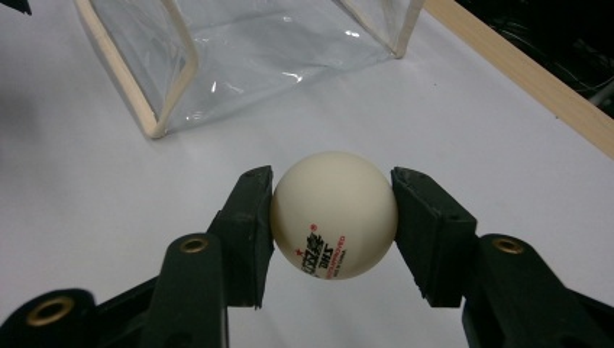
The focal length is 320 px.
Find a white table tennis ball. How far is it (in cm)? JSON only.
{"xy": [333, 206], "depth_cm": 7.0}
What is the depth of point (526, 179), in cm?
25.0
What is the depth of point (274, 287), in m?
0.181
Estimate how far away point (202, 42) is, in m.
0.284
